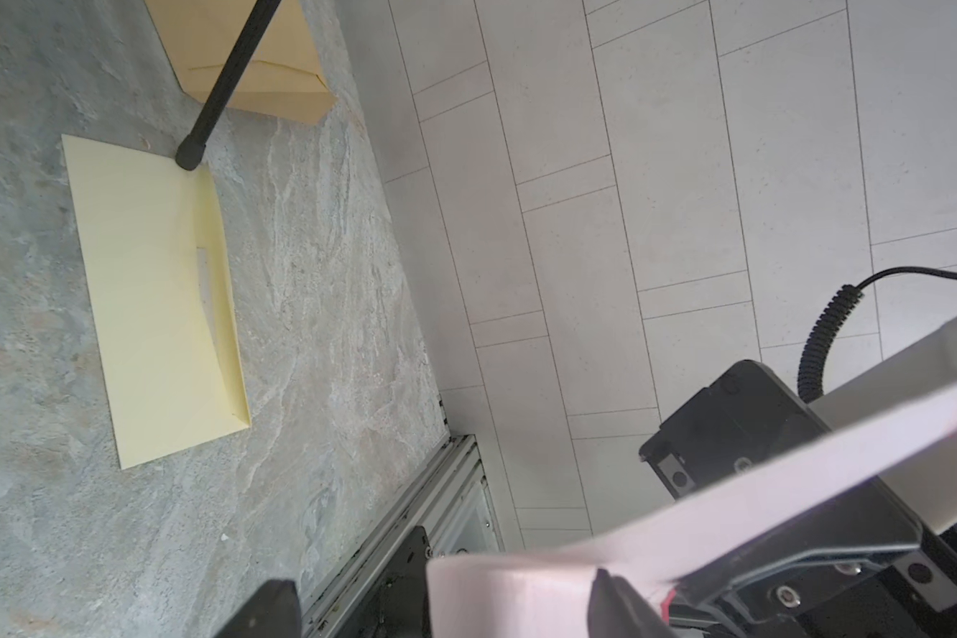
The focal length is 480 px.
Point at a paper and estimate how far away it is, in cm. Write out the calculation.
Position in the image: (149, 218)
Edges: (90, 302), (229, 278)
Span in the image = sqrt((229 - 90)^2 + (302 - 278)^2) = 141 px
Real span: about 10.6 cm
Depth = focal length * real span / span in the image = 480 * 10.6 / 141 = 36.1 cm
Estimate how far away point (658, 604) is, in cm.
13.8
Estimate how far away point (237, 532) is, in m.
0.40
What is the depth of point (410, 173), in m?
0.73
